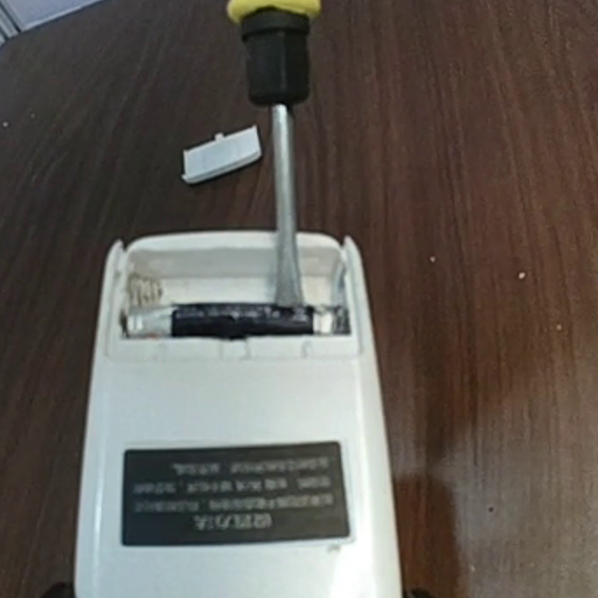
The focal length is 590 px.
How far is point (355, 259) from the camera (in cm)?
12.0
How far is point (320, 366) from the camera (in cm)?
10.5
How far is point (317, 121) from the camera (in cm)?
34.3
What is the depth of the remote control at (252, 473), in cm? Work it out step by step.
Physical span ≈ 5.2 cm
Edges: (83, 473), (390, 473)
Span in the image = 390 - 83 = 307 px
Depth = focal length * physical span / span in the image = 590 * 5.2 / 307 = 10.0 cm
